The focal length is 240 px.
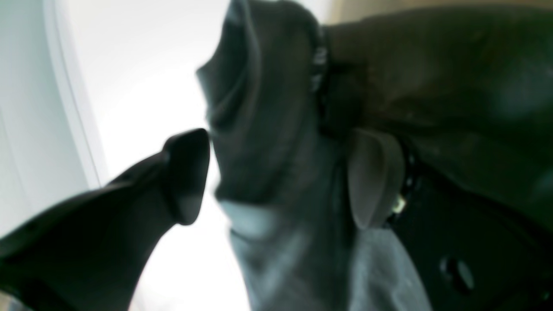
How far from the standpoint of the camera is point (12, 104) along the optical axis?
0.364 meters
